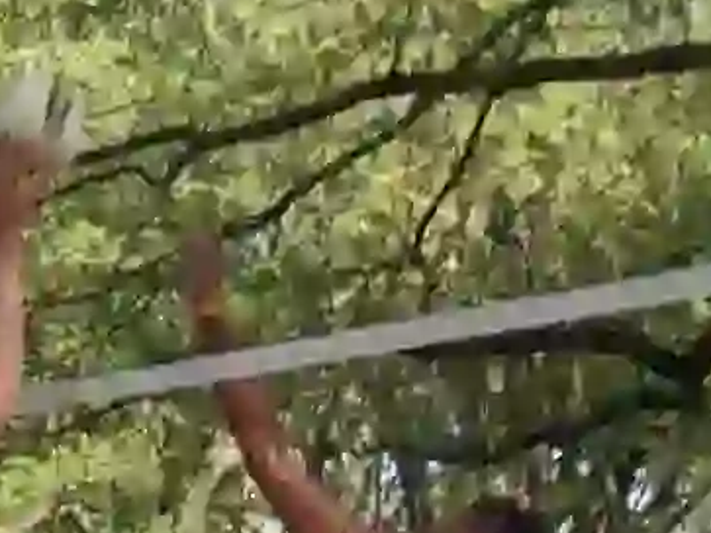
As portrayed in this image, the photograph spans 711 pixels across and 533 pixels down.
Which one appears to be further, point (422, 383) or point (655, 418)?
point (422, 383)

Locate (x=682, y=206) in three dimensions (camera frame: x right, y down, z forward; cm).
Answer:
(185, -34, 1773)

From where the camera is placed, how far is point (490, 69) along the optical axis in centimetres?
1285

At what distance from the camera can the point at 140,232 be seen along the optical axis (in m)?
14.0

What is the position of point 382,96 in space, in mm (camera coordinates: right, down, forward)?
(117, -724, 13246)

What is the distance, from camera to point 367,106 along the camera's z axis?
557 inches

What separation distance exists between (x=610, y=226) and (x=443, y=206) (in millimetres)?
3244

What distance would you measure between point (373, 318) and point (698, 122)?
3397 mm

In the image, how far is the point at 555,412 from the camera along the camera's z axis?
638 inches

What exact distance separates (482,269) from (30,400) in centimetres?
1324

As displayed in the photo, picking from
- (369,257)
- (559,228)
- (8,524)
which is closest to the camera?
(369,257)

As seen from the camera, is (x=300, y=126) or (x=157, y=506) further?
(x=157, y=506)

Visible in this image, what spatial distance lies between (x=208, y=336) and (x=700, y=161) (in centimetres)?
1278

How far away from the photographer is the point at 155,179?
44.6ft

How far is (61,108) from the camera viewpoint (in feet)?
14.8

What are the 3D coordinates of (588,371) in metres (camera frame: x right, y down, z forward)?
(1.23, 0.56, 16.55)

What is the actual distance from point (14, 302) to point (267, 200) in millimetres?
10184

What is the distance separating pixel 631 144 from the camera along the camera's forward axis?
1797 cm

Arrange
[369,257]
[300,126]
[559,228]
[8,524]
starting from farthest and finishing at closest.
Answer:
[8,524] > [559,228] > [369,257] > [300,126]

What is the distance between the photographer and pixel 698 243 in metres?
17.6

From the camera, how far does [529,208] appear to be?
18.8 metres

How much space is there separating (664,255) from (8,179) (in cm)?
1361

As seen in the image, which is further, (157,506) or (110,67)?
(157,506)
